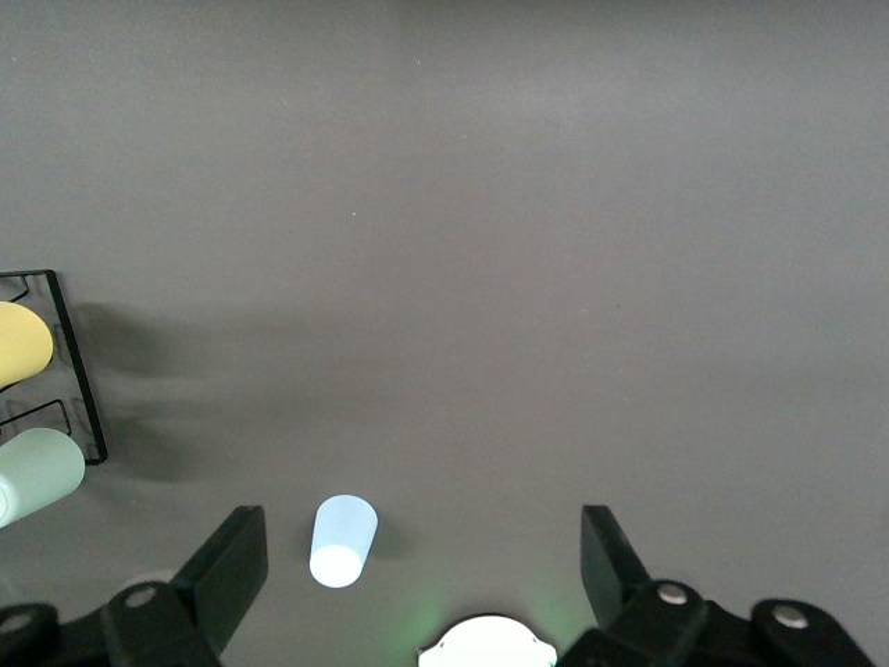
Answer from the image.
Comparing how far the yellow cup at (21, 346) and the blue cup at (343, 539) are from the camera, the nearer is the yellow cup.
Tip to tip, the blue cup at (343, 539) measures about 11 centimetres.
Measured point to point, the yellow cup at (21, 346) and the mint cup at (35, 471) are 12 centimetres apart.
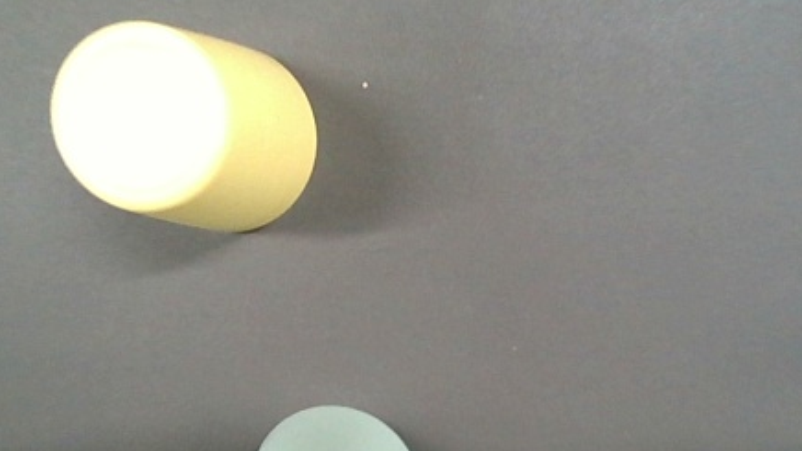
Tip to tip, the yellow cup measures about 10 centimetres.
